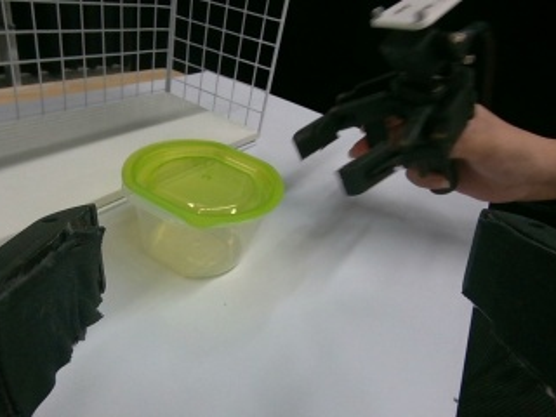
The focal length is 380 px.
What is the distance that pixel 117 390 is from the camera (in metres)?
0.176

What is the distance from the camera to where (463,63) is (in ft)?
0.878

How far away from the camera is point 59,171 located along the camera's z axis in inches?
11.43

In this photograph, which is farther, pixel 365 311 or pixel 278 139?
pixel 278 139

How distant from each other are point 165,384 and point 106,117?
30.9cm

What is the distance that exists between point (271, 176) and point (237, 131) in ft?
0.653

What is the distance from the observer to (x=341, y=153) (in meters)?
0.501

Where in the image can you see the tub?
[200, 207]

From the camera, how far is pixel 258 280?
266mm

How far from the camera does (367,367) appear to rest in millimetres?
227

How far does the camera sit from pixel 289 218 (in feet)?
1.130

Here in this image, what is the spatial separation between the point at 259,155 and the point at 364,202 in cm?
12.9

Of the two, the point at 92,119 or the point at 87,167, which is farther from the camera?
the point at 92,119

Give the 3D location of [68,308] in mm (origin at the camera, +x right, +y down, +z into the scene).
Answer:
(-43, 20, 73)

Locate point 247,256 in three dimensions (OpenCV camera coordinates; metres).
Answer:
(-0.024, 0.036, 0.285)

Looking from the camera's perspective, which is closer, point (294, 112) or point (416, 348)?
point (416, 348)

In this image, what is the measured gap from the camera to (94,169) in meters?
0.305

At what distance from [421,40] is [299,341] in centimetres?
20.9
